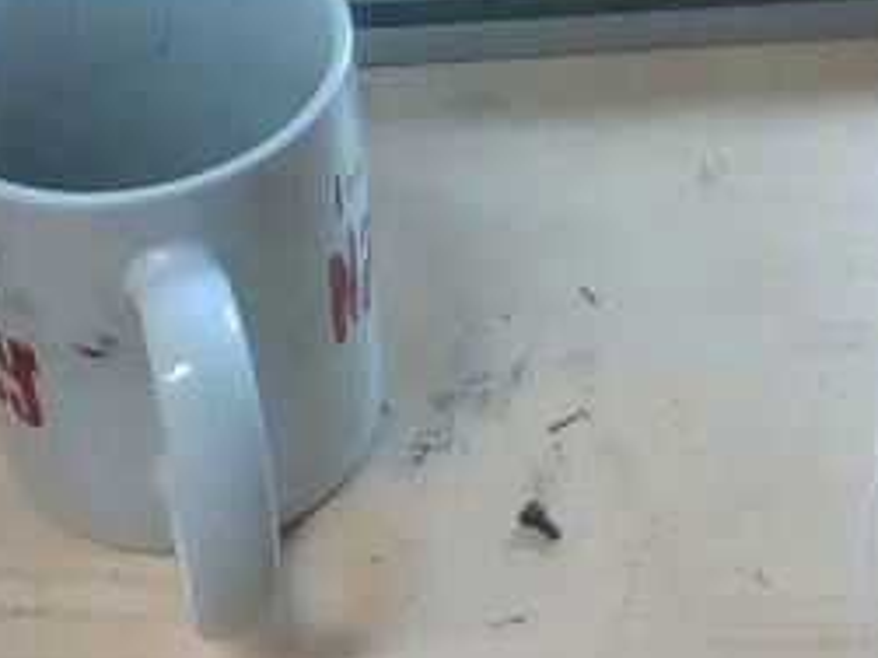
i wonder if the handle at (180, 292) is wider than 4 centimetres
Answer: No
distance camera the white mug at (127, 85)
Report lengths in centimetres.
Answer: 43.3
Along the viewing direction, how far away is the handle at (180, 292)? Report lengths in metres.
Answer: 0.358
